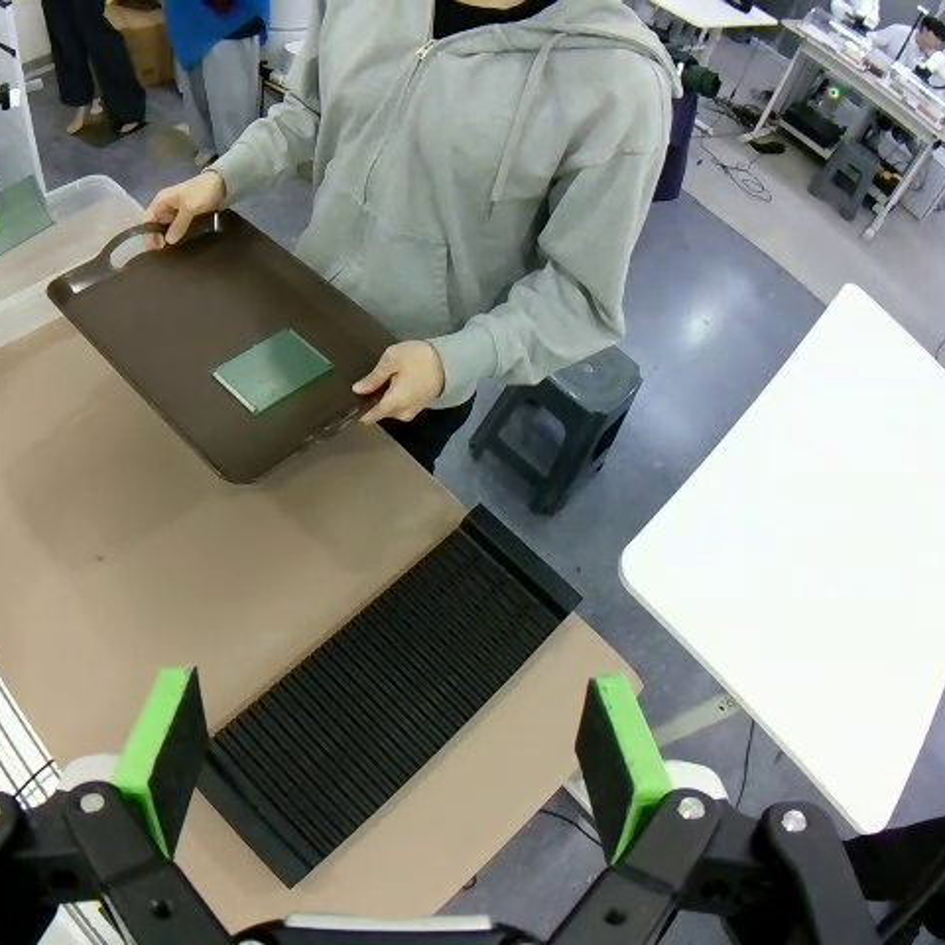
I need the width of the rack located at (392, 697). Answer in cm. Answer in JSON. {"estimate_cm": 17.9}
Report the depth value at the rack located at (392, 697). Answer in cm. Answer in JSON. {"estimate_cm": 77.2}
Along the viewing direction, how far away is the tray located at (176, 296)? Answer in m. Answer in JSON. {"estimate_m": 0.832}
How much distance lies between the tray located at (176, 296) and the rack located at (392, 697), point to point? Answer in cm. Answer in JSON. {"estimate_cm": 54.5}
